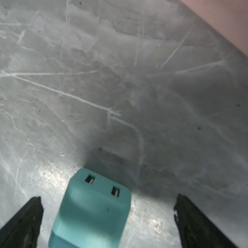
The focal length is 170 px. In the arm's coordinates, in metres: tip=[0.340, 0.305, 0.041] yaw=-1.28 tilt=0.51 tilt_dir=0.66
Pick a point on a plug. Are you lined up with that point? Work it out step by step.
Plug: pixel (91, 221)
Going straight down, the gripper lands at: (105, 206)
Error right in the image: about -0.006 m
Error up in the image: about -0.007 m
Image right, in the arm's axes = (cos(yaw), sin(yaw)) = (cos(-1.28), sin(-1.28)) = (0.287, -0.958)
Image up, in the arm's axes = (-sin(yaw), cos(yaw)) = (0.958, 0.287)
Move = error right * image right + error up * image up = -0.006 * (0.287, -0.958) + (-0.007) * (0.958, 0.287) = (-0.008, 0.004) m
New position = tip + move = (0.340, 0.305) + (-0.008, 0.004) = (0.332, 0.309) m
Length of the move = sqrt((-0.008)^2 + 0.004^2) = 0.009 m
Lined up (within 0.02 m)? 0.009 < 0.02, so yes
